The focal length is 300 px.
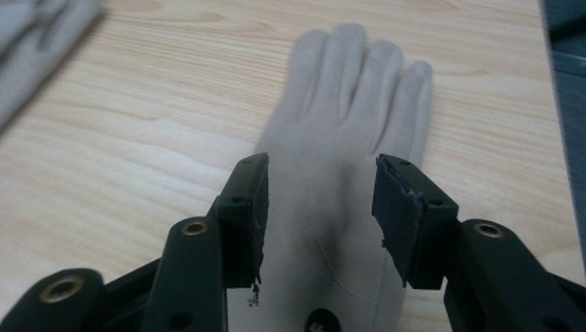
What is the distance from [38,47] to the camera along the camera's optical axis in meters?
0.180

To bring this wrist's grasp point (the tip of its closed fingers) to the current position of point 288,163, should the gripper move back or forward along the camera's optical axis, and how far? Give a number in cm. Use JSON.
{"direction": "forward", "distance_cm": 4.2}

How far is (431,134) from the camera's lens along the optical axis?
0.557 ft

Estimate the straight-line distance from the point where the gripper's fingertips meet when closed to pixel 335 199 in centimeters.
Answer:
1.6

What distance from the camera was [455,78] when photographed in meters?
0.190

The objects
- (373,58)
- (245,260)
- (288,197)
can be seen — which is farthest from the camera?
(373,58)

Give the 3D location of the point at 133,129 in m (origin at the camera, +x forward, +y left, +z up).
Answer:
(0.169, 0.090, 0.020)

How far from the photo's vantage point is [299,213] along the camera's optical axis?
123 millimetres

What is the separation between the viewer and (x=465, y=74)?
0.192m

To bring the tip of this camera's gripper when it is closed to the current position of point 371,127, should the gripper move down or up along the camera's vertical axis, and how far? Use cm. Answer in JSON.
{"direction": "up", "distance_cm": 2.7}

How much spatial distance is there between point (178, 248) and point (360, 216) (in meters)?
0.077

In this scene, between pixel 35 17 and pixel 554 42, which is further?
pixel 554 42

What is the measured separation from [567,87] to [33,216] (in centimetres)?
136.6

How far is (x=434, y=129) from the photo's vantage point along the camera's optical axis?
0.171 metres

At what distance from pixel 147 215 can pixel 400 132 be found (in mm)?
136

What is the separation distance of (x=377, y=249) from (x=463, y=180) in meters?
0.077

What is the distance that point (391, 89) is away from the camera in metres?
0.178

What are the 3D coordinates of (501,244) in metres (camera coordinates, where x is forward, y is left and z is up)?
(0.063, -0.044, -0.016)

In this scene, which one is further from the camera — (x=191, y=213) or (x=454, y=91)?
(x=454, y=91)

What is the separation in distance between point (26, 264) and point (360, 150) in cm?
16.3

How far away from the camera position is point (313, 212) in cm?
12.1

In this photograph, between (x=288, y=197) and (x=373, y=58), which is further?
(x=373, y=58)

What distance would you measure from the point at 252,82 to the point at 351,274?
0.427 feet

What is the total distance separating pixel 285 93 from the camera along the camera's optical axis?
0.181 metres

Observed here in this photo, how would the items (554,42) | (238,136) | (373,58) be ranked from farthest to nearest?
1. (554,42)
2. (373,58)
3. (238,136)

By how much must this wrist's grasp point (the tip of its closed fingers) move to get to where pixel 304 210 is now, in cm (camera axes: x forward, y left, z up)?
(1.0, 0.4, -1.2)

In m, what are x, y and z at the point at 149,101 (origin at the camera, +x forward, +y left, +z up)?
(0.179, 0.085, 0.038)
